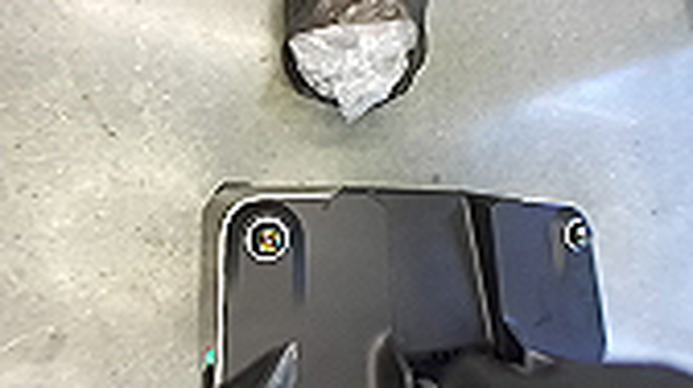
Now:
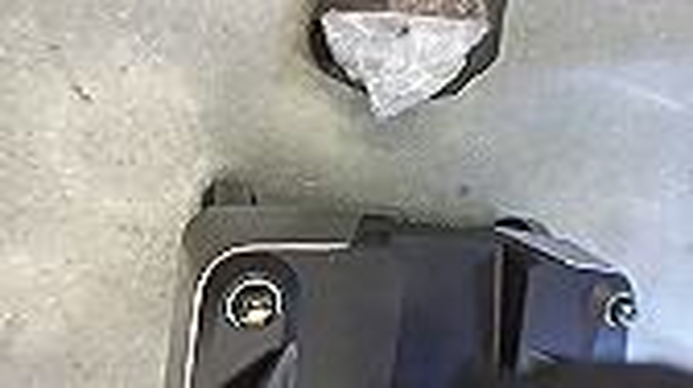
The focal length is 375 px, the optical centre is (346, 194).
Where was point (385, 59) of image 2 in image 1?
[343, 64]
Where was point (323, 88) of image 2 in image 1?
[301, 107]
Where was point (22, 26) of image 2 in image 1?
[62, 84]
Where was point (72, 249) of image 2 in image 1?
[105, 263]
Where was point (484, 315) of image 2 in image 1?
[463, 254]
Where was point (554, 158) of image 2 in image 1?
[508, 144]
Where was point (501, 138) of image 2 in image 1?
[457, 131]
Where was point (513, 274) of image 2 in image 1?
[479, 215]
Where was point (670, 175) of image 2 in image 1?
[615, 148]
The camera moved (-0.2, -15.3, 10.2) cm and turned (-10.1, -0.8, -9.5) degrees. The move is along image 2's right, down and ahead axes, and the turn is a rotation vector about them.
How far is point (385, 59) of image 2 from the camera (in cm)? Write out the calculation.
Match in image 1: (343, 64)
Lens distortion: small
With the camera's turn undone = (343, 64) rotated by (10.1, 0.8, 9.5) degrees = (377, -14)
Disparity in y = -14 - 59 = -73 px
Pixels from centre = -14 - 194 = -208 px
Depth = (focal length * move down - pixels from centre * move ahead) / disparity = (375 * (-15.3) - (-208) * 10.2) / (-73) = (-5737.5 - (-2121.6)) / (-73) = -3615.9 / (-73) = 49.5 cm
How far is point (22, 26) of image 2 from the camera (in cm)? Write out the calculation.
Match in image 1: (62, 84)
Lens distortion: small
With the camera's turn undone = (62, 84) rotated by (10.1, 0.8, 9.5) degrees = (76, -41)
Disparity in y = -41 - 26 = -67 px
Pixels from centre = -41 - 194 = -235 px
Depth = (focal length * move down - pixels from centre * move ahead) / disparity = (375 * (-15.3) - (-235) * 10.2) / (-67) = (-5737.5 - (-2397)) / (-67) = -3340.5 / (-67) = 49.9 cm
